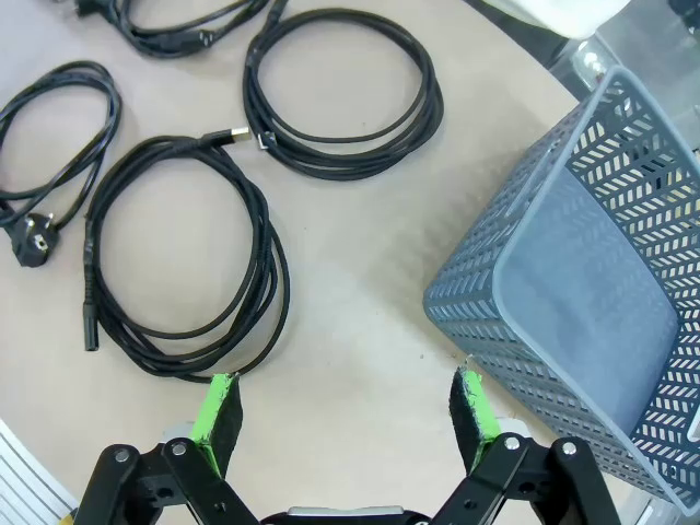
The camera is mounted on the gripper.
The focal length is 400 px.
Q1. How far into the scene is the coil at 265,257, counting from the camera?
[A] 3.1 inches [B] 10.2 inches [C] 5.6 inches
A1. B

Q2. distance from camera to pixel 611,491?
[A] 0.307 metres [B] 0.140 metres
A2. A

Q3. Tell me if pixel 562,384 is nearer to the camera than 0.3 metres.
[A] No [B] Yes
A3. B

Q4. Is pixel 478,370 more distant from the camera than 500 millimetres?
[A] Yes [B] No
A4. B

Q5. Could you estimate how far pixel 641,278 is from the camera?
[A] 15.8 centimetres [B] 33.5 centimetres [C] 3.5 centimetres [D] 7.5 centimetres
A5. B

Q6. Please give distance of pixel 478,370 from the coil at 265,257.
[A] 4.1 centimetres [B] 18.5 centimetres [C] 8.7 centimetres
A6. B

